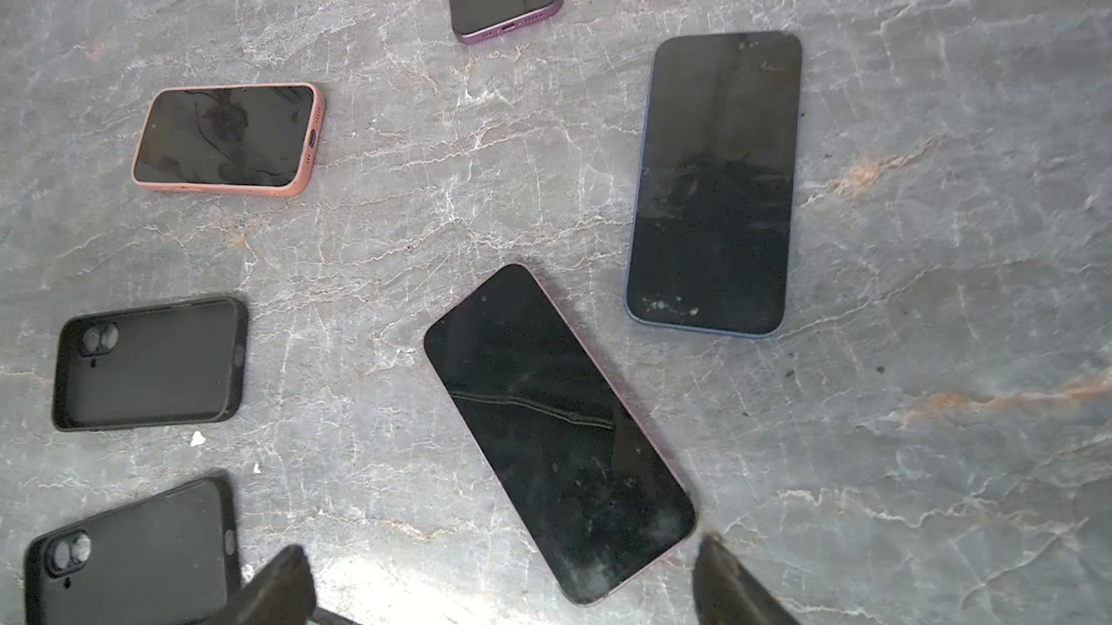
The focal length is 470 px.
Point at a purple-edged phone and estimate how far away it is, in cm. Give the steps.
Position in the image: (598, 496)
Endpoints: (495, 471), (614, 391)
Size in the image = √((614 - 495)² + (471 - 391)²) = 143 px
Real size ≈ 6.8 cm
Distance from the camera = focal length · real size / size in the image = 470 · 6.8 / 143 = 22.3 cm
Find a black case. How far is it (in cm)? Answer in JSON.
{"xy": [158, 577], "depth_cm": 27.9}
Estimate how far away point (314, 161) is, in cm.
31.5
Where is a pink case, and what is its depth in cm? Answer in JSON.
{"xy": [292, 189], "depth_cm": 30.7}
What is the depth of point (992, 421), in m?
0.189
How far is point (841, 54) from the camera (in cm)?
23.6
